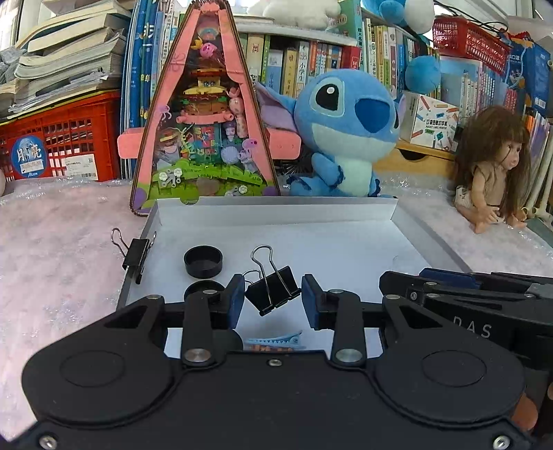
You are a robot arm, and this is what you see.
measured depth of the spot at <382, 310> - 8.8 centimeters
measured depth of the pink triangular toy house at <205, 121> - 25.9 centimeters
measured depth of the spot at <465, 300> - 9.3 centimeters
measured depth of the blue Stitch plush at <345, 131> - 27.0 centimeters
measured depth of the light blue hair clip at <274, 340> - 15.2 centimeters
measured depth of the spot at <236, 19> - 29.6 centimeters
